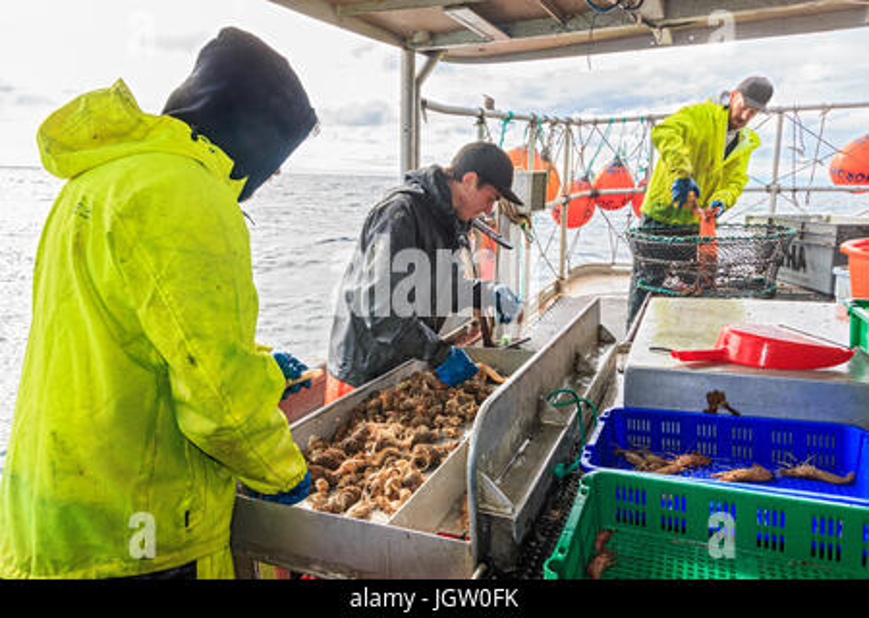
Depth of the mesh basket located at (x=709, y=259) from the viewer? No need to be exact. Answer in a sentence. I'd estimate 3.6 meters.
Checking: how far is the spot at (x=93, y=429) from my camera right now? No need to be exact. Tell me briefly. About 1.7 meters.
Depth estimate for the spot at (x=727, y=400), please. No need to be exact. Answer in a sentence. It's 2.3 meters away.
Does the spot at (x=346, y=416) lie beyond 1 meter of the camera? yes
